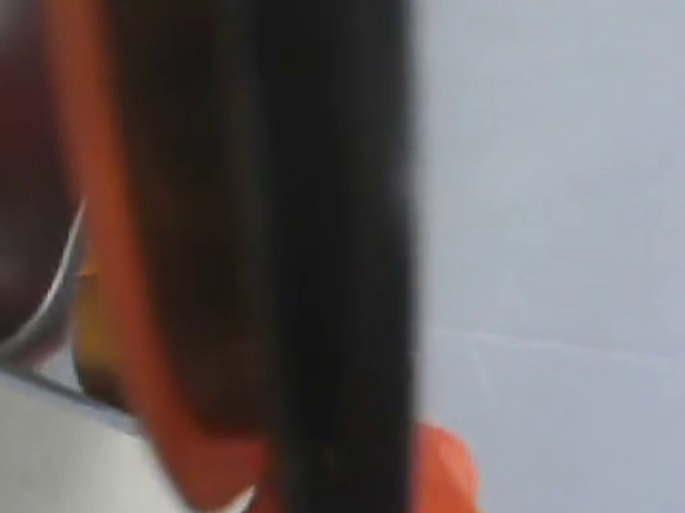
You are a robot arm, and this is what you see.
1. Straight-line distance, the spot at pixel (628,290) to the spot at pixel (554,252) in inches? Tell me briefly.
~2.2 in
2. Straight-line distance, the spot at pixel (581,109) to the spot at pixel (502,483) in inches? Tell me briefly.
~11.6 in
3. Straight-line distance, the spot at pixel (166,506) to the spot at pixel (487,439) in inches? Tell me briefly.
~15.0 in
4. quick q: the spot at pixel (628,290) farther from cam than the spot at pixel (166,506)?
yep
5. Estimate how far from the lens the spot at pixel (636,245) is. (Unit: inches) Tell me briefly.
Close to 24.0 in.
